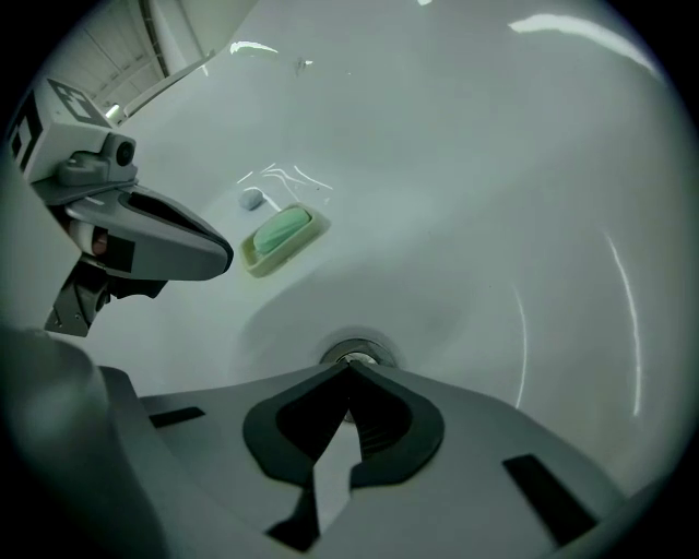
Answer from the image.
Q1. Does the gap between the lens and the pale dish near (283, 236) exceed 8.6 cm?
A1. yes

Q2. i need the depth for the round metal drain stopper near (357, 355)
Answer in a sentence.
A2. It's 13.2 cm away.

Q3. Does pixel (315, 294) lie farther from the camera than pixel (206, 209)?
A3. no

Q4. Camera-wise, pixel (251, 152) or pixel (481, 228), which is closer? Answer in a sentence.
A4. Pixel (481, 228) is in front.

